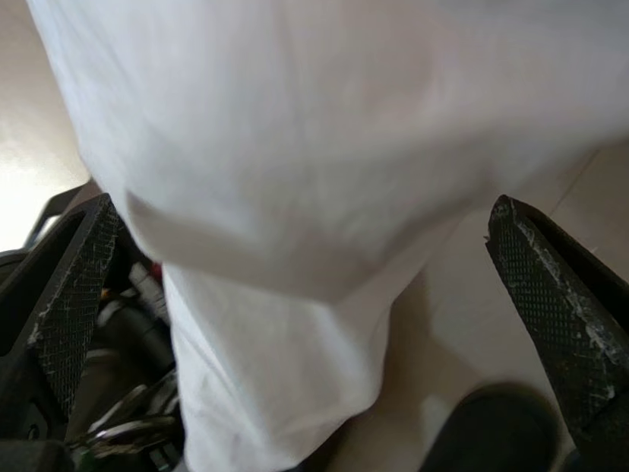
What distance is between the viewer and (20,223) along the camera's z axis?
1194 mm

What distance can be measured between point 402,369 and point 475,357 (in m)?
0.098

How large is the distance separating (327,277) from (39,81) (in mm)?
1348

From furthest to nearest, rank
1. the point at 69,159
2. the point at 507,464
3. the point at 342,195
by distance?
the point at 69,159 → the point at 507,464 → the point at 342,195

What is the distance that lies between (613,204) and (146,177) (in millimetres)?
610

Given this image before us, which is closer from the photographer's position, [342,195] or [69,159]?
[342,195]

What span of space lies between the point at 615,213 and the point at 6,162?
136.2cm

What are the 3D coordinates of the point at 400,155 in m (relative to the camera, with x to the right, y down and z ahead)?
(0.019, -0.018, 0.111)

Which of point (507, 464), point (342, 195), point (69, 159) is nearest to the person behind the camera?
point (342, 195)

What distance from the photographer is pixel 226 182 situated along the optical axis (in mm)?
113

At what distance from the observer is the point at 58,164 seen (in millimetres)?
1135

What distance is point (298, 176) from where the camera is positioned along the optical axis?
11.2cm

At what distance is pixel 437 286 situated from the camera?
67.9cm

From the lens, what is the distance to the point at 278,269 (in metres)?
0.134

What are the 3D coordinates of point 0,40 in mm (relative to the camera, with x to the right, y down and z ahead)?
(-907, -565, 1326)

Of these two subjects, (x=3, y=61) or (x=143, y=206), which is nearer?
(x=143, y=206)

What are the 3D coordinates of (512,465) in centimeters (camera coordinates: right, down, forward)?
(22.6, 26.4, 58.9)

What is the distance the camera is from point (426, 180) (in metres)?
0.118

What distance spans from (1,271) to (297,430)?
41.0 centimetres

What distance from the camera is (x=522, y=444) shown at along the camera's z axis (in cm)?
59.2

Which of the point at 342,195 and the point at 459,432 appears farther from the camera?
the point at 459,432

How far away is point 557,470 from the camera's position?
0.590 metres

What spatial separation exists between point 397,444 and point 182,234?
642 millimetres
